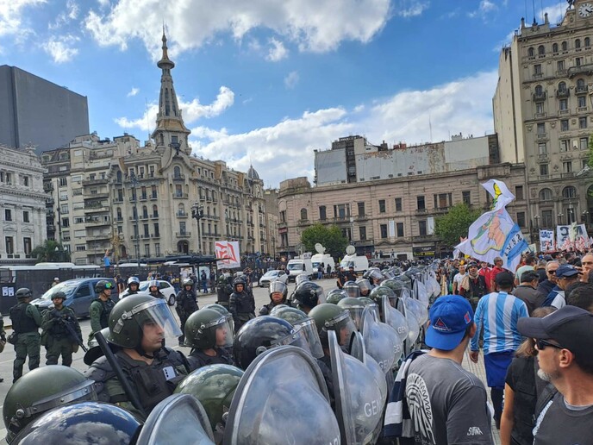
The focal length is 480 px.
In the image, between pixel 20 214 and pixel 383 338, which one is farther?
pixel 20 214

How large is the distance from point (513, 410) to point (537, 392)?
9.0 inches

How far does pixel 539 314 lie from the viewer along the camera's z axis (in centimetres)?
309

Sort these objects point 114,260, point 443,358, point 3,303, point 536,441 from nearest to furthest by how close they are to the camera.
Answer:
point 536,441, point 443,358, point 3,303, point 114,260

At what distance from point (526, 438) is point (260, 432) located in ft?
7.04

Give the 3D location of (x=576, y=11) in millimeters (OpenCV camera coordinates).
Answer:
(30803, -23210, 53203)

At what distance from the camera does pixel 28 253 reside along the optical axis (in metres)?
57.0

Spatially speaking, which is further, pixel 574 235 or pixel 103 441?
pixel 574 235

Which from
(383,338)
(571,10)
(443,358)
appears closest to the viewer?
(443,358)

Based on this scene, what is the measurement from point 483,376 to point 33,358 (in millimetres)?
7434

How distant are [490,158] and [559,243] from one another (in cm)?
4400

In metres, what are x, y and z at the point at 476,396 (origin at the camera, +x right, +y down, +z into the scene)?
(0.83, 0.80, 2.23)

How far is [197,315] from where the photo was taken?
410 cm

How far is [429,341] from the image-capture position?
256cm

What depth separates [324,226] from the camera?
61.7 metres

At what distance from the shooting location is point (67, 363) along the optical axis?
8084 millimetres

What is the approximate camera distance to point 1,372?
33.6 ft

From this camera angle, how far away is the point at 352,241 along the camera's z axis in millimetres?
62055

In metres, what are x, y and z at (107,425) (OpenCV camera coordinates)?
(-0.62, 0.66, 1.58)

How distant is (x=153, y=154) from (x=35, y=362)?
2569 inches

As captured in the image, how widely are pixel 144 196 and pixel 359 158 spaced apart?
31124mm

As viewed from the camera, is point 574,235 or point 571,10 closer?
point 574,235

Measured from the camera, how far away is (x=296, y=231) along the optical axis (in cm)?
6556
